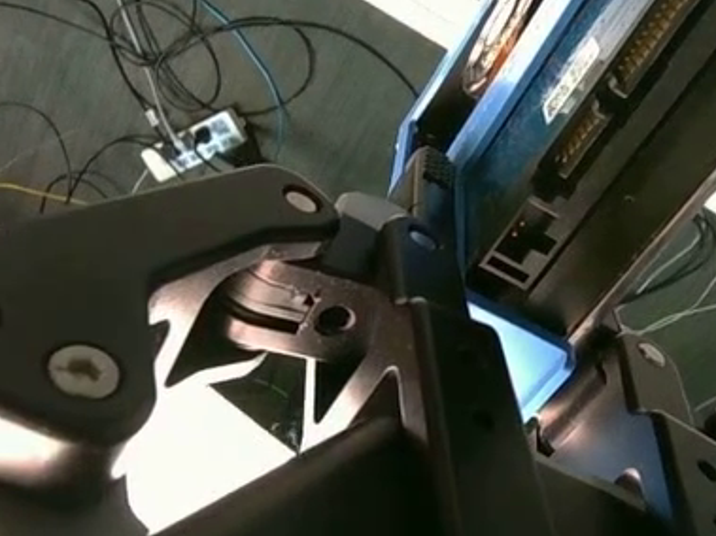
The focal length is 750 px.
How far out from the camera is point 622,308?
5.137ft

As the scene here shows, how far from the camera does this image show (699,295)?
1.51 m

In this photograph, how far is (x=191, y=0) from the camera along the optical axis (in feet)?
4.72

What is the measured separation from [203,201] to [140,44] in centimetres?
151.6

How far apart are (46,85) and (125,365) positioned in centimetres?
167.2

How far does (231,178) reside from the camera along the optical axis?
0.357 ft

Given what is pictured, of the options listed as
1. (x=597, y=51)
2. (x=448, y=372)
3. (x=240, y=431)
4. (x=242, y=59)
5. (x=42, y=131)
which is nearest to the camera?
(x=448, y=372)

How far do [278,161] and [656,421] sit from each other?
1488 millimetres

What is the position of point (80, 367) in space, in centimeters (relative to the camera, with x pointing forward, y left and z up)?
(7.2, 2.6, -0.9)

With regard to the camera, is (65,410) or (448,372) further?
(448,372)

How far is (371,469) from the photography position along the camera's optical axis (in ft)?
0.26

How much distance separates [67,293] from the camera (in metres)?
0.08

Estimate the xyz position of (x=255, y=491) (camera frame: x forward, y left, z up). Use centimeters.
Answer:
(7.2, 1.0, -2.1)

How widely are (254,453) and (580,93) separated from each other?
355 millimetres

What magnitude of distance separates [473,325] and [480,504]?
1.19 inches

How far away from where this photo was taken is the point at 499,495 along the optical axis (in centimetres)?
7.6

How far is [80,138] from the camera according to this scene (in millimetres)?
1626

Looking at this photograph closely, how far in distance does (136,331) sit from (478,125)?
0.299 ft

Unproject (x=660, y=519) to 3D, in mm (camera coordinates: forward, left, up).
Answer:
(89, -37, -31)

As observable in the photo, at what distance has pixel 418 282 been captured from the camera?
0.11 metres

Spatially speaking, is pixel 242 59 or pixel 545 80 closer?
pixel 545 80

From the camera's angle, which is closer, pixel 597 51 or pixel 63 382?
pixel 63 382

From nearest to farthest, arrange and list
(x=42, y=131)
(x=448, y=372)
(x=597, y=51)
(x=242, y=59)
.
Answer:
(x=448, y=372)
(x=597, y=51)
(x=242, y=59)
(x=42, y=131)
